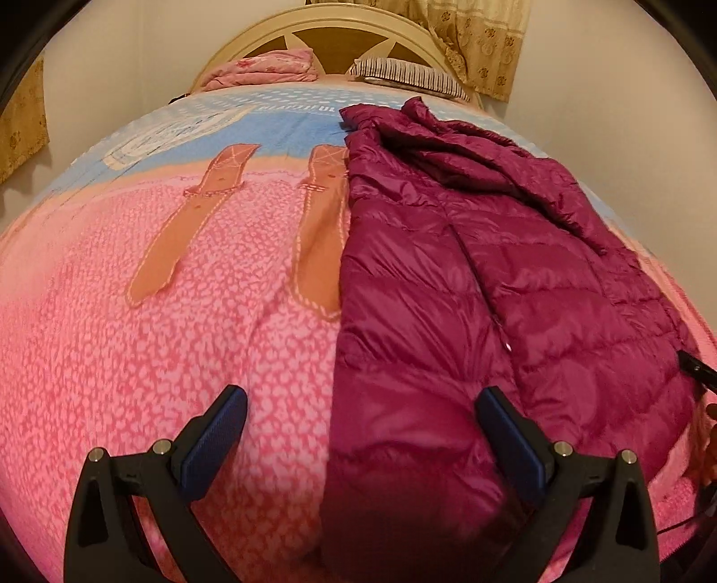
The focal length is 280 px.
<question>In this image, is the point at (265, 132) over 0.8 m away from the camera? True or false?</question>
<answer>False</answer>
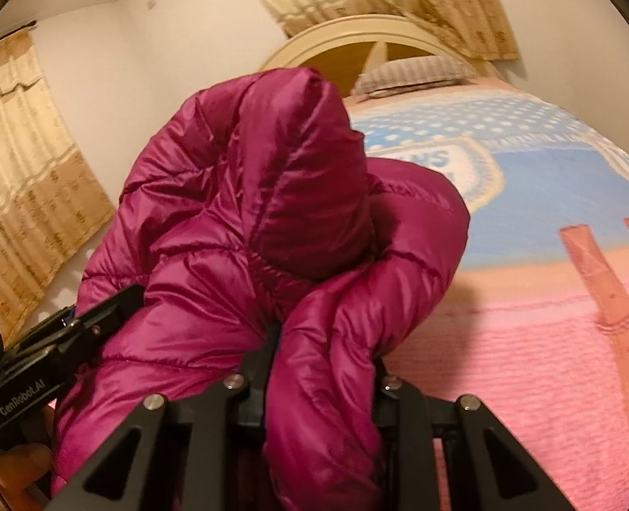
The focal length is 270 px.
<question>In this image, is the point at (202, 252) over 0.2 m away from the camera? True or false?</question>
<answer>False</answer>
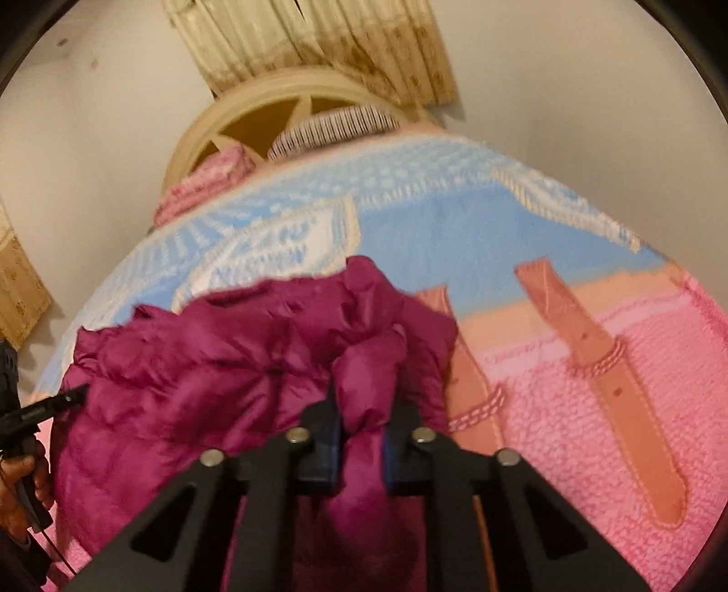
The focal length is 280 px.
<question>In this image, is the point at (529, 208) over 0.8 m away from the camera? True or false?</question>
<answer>False</answer>
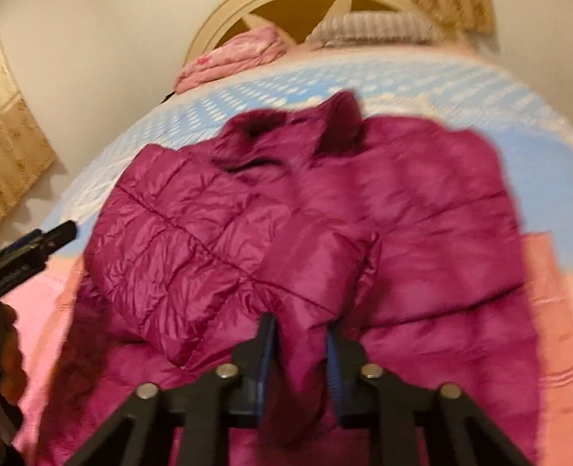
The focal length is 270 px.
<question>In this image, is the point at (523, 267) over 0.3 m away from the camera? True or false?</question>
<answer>False</answer>
